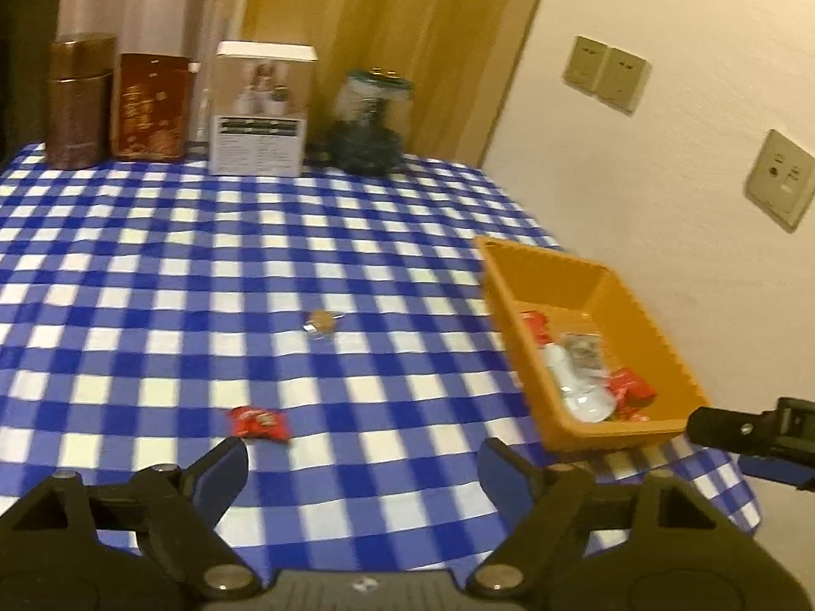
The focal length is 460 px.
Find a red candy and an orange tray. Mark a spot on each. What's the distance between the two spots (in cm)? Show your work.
Red candy: at (250, 422), depth ≈ 31.4 cm
Orange tray: at (580, 294), depth ≈ 53.7 cm
Offset in the image plane ≈ 37.0 cm
Depth offset = 53.7 - 31.4 = 22.3 cm
Distance = √(offset in the image plane² + depth offset²) = √(37.0² + 22.3²) = 43.2 cm
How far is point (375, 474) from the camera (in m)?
0.317
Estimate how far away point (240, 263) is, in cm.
47.2
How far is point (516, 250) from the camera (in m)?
0.500
